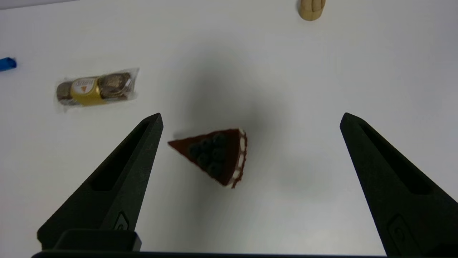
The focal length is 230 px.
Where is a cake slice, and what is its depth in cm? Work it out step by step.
Pixel: (215, 149)
Edge pixels: (199, 167), (228, 129)
Apparent size = sqrt((228 - 199)^2 + (167 - 129)^2) = 48 px
True size: about 5.6 cm
Distance = focal length * true size / apparent size = 230 * 5.6 / 48 = 26.8 cm
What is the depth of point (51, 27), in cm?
41.1
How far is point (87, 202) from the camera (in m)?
0.07
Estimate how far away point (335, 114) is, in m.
0.31
